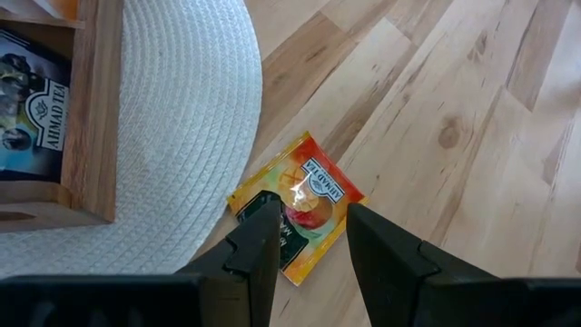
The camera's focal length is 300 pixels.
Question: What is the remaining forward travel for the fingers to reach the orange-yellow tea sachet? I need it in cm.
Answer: 7.7 cm

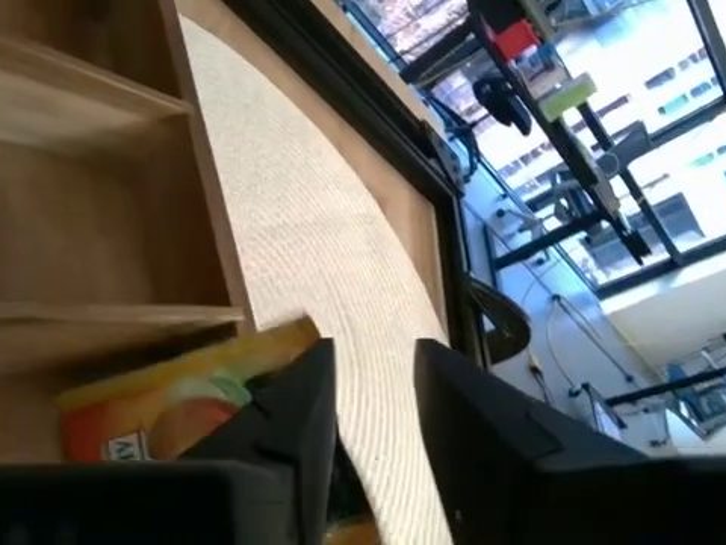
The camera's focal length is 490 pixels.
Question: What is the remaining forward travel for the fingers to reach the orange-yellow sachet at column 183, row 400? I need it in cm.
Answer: 1.4 cm

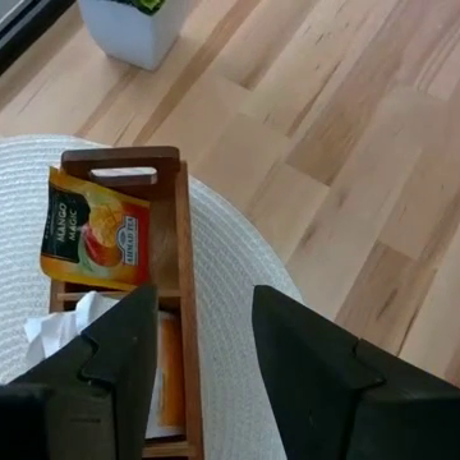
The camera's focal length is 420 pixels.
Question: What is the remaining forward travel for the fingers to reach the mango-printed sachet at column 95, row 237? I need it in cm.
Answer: 13.4 cm

